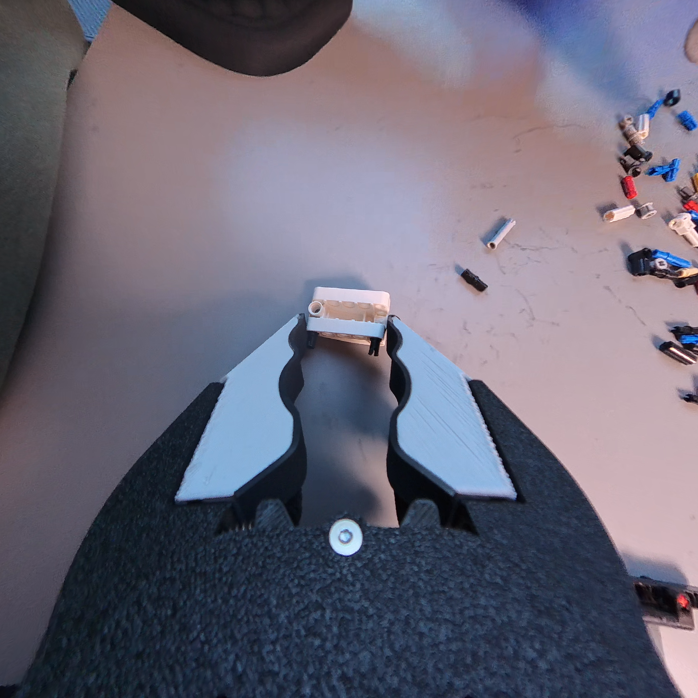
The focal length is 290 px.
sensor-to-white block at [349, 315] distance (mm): 147
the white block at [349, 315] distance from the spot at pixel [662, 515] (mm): 193
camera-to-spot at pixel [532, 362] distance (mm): 164
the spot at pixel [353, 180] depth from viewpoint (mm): 176
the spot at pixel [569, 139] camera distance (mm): 203
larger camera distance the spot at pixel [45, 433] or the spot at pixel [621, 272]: spot at pixel [621, 272]
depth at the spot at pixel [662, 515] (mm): 153
